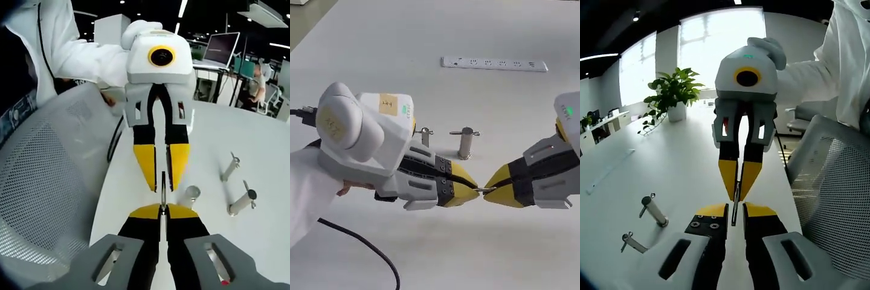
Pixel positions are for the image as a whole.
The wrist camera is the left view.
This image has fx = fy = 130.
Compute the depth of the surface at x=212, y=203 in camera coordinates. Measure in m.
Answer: 0.189
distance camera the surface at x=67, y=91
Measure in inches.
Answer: 8.7
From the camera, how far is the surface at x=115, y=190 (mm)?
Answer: 220
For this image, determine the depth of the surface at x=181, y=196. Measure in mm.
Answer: 206
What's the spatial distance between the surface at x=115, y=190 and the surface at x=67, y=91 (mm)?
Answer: 225
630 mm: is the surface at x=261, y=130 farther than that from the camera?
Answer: nope
